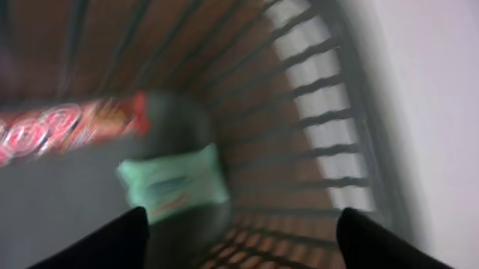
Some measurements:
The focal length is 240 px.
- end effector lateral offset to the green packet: 93 millimetres left
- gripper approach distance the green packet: 202 millimetres
